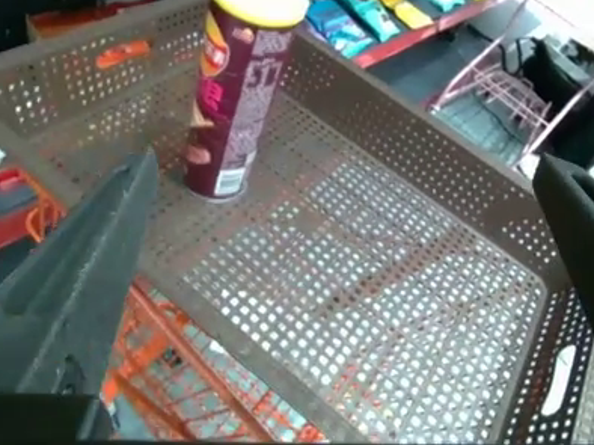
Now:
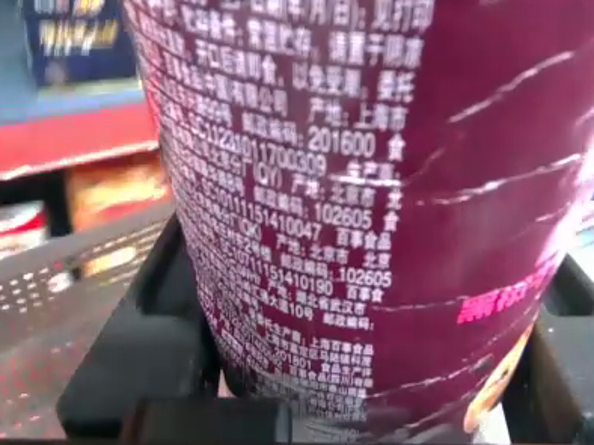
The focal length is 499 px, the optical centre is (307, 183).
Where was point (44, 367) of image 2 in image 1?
[107, 118]
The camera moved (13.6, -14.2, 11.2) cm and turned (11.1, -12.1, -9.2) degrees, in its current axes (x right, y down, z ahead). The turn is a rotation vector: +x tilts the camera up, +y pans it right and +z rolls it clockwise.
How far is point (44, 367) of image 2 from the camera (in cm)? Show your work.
Match in image 1: (107, 118)
Lens distortion: small
Without the rotation = (107, 118) rotated by (-11.1, 12.1, 9.2) degrees = (227, 195)
Shift in x = 227 − 44 = 183 px
Pixels from centre = 227 − 307 = -80 px
Depth = (focal length × move right − pixels from centre × move ahead) ÷ shift = (499 × 13.6 − (-80) × 11.2) ÷ 183 = (6786.4 − (-896)) ÷ 183 = 7682.4 ÷ 183 = 42.0 cm
